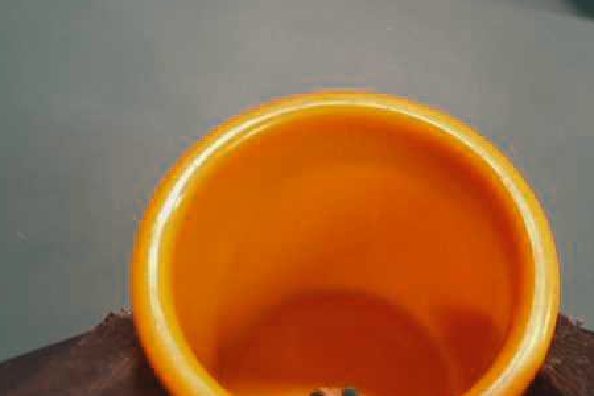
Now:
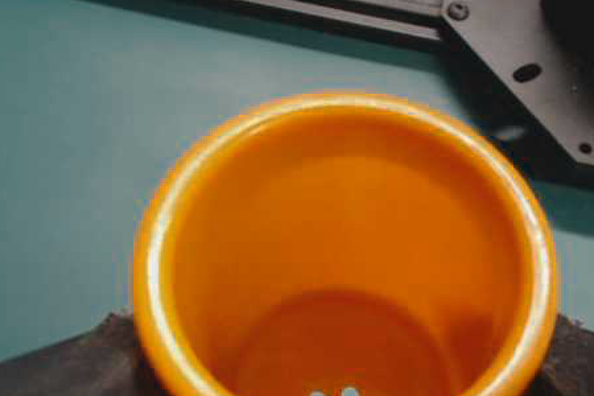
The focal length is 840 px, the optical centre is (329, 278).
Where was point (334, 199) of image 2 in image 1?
moved
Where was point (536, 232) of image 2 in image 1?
moved
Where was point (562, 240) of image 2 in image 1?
[581, 29]
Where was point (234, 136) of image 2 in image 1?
moved
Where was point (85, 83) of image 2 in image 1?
out of view
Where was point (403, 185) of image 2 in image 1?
moved
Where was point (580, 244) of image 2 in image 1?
out of view
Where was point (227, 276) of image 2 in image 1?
moved
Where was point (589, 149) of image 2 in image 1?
out of view
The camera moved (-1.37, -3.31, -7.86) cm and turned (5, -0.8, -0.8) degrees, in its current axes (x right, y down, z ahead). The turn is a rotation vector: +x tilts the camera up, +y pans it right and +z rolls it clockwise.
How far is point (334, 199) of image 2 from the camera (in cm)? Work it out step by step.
In image 1: it moved, so can't triangulate
Depth by eye: about 14.4 cm
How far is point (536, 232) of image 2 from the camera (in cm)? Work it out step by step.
In image 1: it moved, so can't triangulate
Depth by eye: about 11.7 cm
